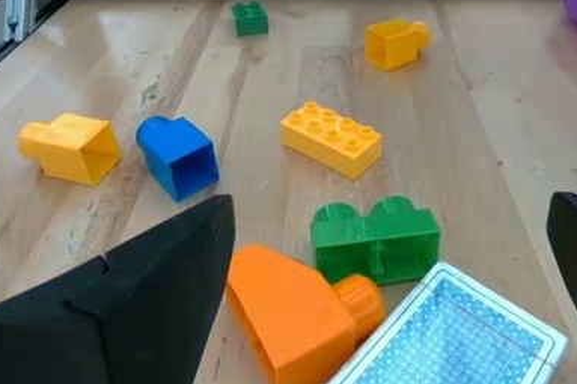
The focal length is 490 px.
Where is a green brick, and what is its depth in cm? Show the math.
Pixel: (375, 240)
Endpoints: (313, 250), (440, 234)
Size in the image = √((440 − 313)² + (250 − 234)²) = 128 px
Real size ≈ 6.3 cm
Distance from the camera = focal length × real size / size in the image = 490 × 6.3 / 128 = 24.1 cm
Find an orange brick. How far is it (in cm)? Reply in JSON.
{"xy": [288, 306], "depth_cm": 20.8}
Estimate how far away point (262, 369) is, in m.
0.217
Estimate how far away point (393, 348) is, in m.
0.207
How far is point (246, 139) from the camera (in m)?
0.352
